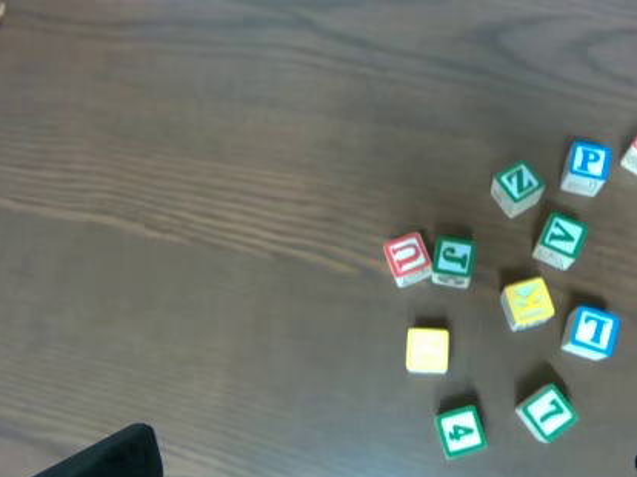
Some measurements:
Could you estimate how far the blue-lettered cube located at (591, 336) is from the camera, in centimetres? approximately 36.2 centimetres
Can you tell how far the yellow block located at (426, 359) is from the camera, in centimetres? approximately 37.0 centimetres
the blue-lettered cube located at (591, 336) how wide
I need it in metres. approximately 0.036 metres
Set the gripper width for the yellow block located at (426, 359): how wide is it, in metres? approximately 0.031 metres
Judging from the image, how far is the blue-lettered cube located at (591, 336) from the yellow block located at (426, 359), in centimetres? approximately 12.1 centimetres
